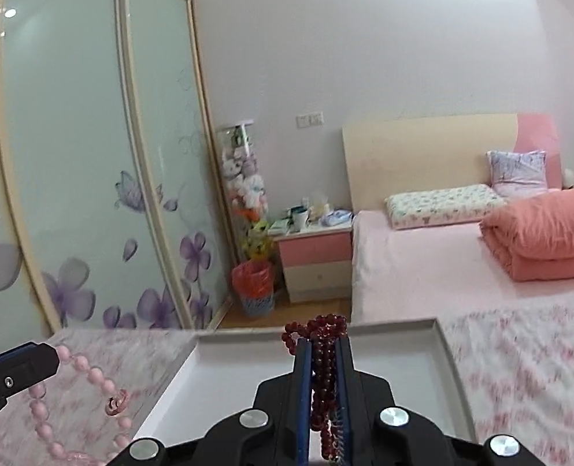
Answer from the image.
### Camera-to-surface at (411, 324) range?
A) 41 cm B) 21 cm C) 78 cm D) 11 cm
A

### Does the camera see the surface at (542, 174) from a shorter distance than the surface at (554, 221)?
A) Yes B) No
B

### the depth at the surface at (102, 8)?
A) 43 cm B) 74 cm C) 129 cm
C

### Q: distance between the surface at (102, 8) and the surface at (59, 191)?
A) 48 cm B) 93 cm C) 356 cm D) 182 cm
B

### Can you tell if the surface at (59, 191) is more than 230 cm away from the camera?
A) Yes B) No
B

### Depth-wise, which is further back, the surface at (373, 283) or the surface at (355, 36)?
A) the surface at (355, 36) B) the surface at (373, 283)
A

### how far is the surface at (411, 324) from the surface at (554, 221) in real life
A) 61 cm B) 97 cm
B

